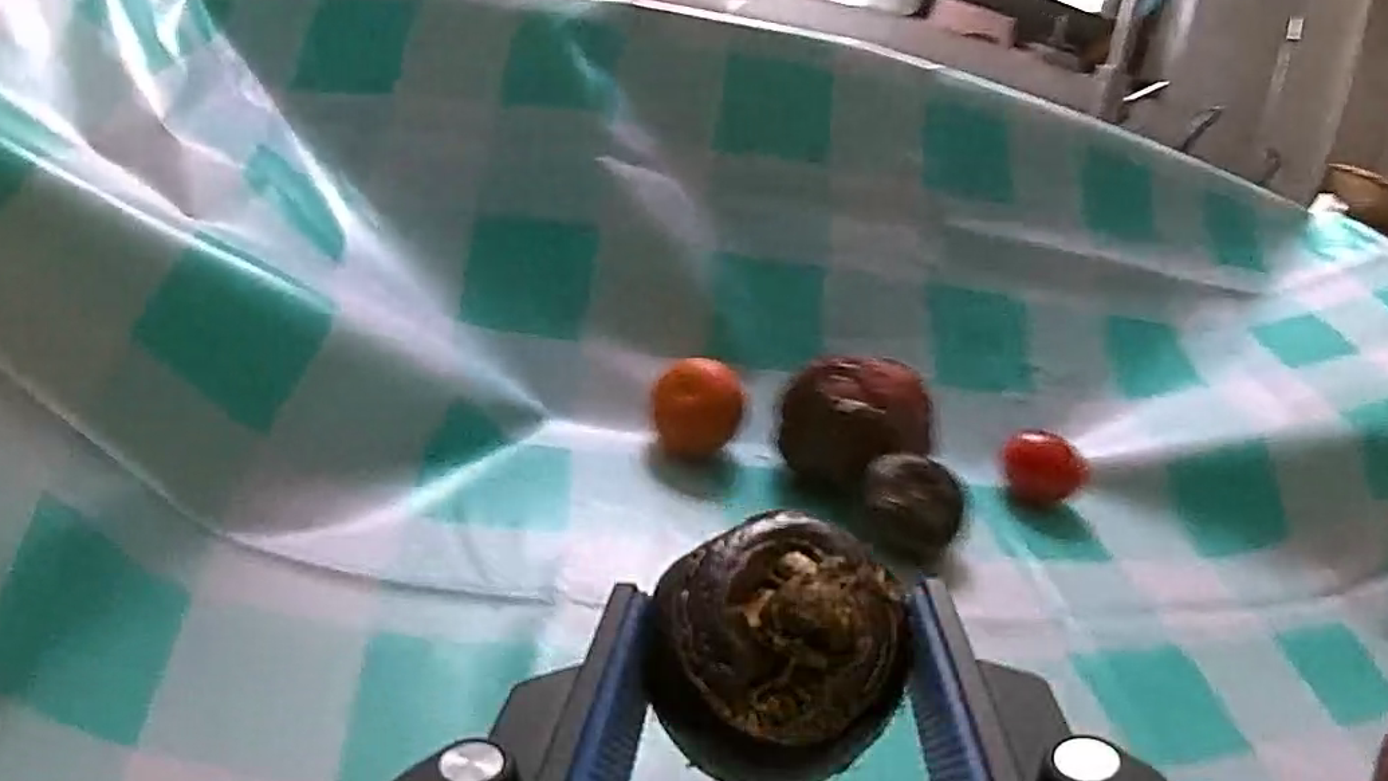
Is it untrue that the red cherry tomato at 1042,466 is not right of the dark brown round fruit at 781,648? -> Yes
If a background remover erased everything farther away than the nearer of the wrinkled dark red fruit at 854,413 and the dark brown round fruit at 781,648, would the wrinkled dark red fruit at 854,413 survive? -> No
If a depth map placed the dark brown round fruit at 781,648 at the distance where the small dark fruit at 913,501 really is, would the mapped distance for the dark brown round fruit at 781,648 be too high or too low? -> Too high
Name the side of the red cherry tomato at 1042,466 where the dark brown round fruit at 781,648 is, left or right. -> Left
When swapping the orange tangerine at 699,405 and the small dark fruit at 913,501, which object travels toward the left of the frame: the orange tangerine at 699,405 or the small dark fruit at 913,501? -> The small dark fruit
